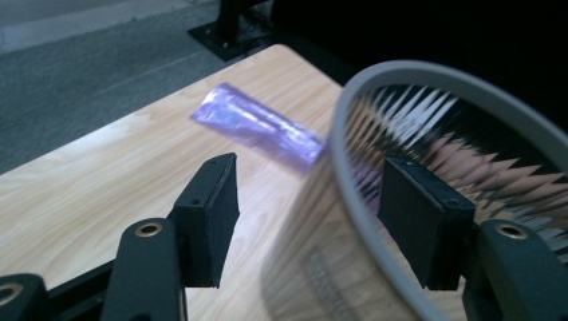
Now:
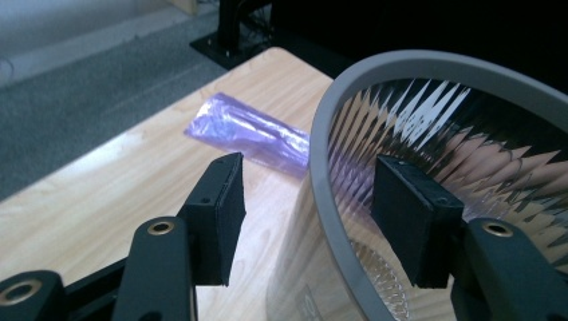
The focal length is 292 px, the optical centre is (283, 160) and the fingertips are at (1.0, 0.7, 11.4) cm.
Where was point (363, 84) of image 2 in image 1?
[369, 87]
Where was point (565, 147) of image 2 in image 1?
[525, 155]
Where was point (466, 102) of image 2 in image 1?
[453, 109]
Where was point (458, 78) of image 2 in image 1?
[448, 88]
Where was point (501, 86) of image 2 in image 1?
[483, 98]
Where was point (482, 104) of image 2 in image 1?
[465, 112]
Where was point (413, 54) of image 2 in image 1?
[413, 64]
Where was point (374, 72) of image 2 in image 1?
[379, 77]
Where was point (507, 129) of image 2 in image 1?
[482, 135]
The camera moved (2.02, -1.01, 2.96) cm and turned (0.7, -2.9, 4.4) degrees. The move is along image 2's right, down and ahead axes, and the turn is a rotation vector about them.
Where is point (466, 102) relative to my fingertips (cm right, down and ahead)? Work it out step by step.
Same point in image 1: (453, 109)
Lens distortion: small
Without the rotation = (453, 109) rotated by (-0.7, 2.9, -4.4) degrees = (468, 97)
Disparity in y = 97 − 102 = -5 px, too small to triangulate
Depth ≈ 20.5 cm
Right of the camera ≈ 13.0 cm
Down from the camera ≈ -4.2 cm
Offset = (right, down, depth) − fingertips = (13.0, -4.2, 20.5) − (1.0, 0.7, 11.4) = (12.0, -4.9, 9.1) cm
Between the fingers? no
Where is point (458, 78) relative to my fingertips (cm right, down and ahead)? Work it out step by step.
Same point in image 1: (448, 88)
Lens distortion: small
Without the rotation = (448, 88) rotated by (-0.7, 2.9, -4.4) degrees = (461, 76)
Disparity in x = 461 − 458 = 3 px, too small to triangulate
Depth ≈ 19.8 cm
Right of the camera ≈ 12.0 cm
Down from the camera ≈ -5.7 cm
Offset = (right, down, depth) − fingertips = (12.0, -5.7, 19.8) − (1.0, 0.7, 11.4) = (11.0, -6.4, 8.4) cm
Between the fingers? no
